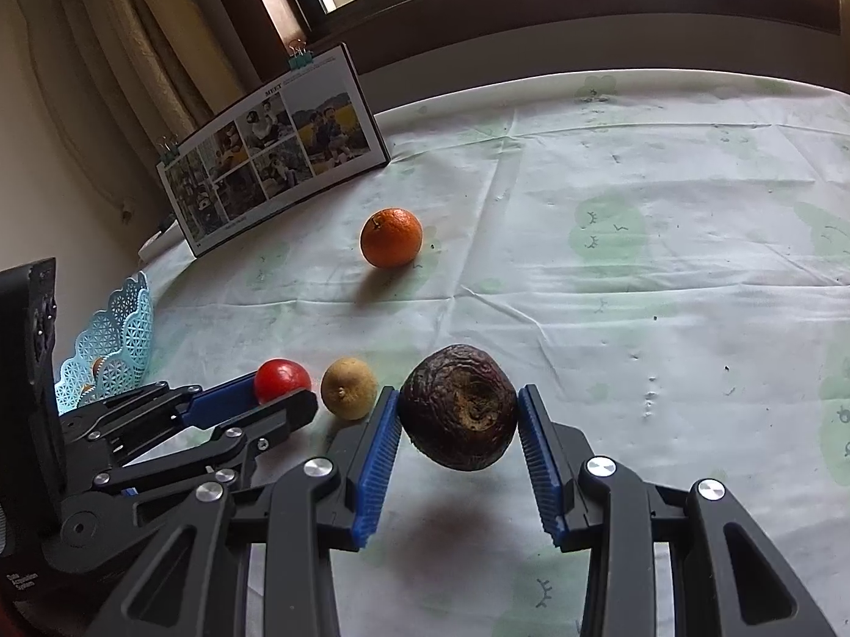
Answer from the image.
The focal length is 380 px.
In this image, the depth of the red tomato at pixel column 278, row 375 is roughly 159 mm.
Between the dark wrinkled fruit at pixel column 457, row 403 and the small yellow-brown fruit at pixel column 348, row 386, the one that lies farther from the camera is the small yellow-brown fruit.
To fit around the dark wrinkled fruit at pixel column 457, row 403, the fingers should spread 36 mm.
